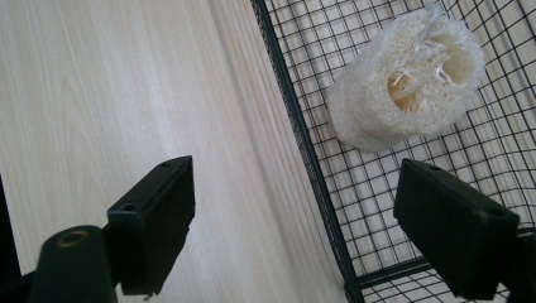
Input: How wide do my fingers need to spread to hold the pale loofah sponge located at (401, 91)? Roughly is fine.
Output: Somewhere near 2 in.
